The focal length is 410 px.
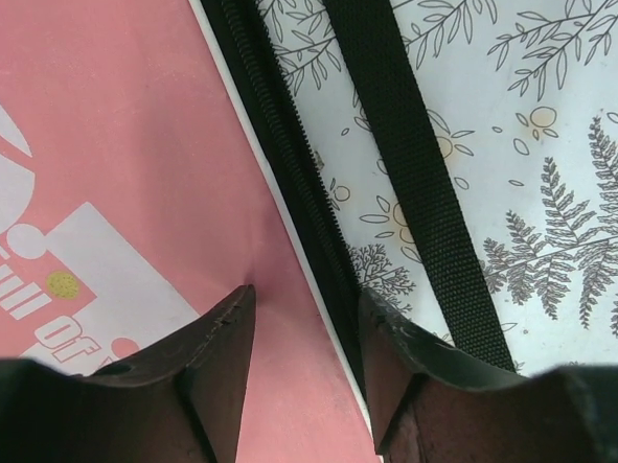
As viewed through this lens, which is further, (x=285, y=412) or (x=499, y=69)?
(x=285, y=412)

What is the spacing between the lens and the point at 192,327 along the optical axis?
100 millimetres

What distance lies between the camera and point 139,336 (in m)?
0.154

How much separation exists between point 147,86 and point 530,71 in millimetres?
118

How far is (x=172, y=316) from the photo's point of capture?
0.495ft

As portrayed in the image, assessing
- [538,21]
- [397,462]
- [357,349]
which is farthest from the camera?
[357,349]

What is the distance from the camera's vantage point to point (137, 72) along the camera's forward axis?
4.84 inches

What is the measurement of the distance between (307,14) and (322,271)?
0.271ft

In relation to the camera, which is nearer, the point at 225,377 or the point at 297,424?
the point at 225,377

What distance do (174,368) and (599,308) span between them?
0.506 ft

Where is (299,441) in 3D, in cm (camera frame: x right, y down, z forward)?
(-0.4, 8.4, 16.1)

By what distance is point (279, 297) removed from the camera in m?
0.144

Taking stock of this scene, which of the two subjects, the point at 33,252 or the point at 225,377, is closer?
the point at 225,377

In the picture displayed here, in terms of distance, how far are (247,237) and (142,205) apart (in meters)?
0.037

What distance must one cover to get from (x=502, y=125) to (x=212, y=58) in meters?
0.094

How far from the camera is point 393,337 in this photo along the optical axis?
9.5cm

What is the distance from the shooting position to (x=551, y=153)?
5.29 inches

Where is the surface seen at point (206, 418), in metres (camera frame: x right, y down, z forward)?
(-0.021, 0.038, 0.082)

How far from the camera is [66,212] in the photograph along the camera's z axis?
0.138 metres

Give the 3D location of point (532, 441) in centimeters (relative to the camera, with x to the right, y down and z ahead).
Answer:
(2.3, 2.1, 4.0)

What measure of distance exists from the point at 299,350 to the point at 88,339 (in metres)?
0.082

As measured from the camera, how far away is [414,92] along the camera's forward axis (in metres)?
0.130

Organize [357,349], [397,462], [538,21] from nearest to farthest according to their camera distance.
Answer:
[397,462] < [538,21] < [357,349]
